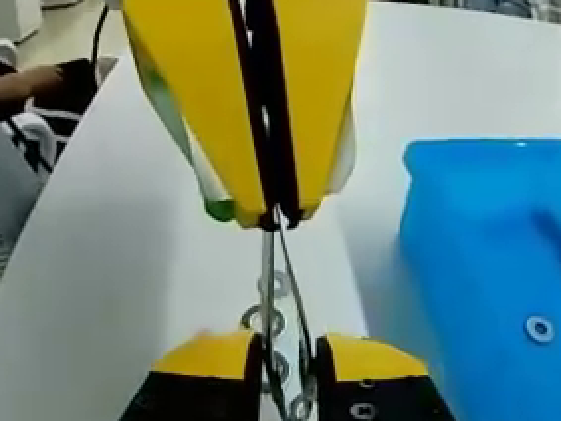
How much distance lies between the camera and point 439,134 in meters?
0.302

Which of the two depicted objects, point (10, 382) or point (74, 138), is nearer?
point (10, 382)

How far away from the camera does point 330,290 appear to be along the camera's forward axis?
19.2 cm

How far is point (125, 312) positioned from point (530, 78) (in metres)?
0.468

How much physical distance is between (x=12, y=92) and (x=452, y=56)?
75.0cm

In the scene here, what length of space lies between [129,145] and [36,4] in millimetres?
3457

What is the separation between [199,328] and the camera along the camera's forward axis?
0.173 metres

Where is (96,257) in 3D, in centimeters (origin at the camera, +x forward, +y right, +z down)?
(20.0, -9.4, 2.6)

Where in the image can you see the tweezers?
(280, 296)

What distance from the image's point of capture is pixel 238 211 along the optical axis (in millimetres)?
76

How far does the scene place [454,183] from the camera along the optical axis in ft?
0.664

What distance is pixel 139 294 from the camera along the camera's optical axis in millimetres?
185

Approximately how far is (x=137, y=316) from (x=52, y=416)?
0.061 m

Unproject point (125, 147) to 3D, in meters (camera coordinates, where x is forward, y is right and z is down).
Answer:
(0.274, -0.108, -0.041)

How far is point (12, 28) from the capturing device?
2530mm

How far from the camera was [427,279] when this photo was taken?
18.2 cm

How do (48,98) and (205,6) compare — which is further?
(48,98)

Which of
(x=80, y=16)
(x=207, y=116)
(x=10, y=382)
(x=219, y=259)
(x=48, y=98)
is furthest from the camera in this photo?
(x=80, y=16)
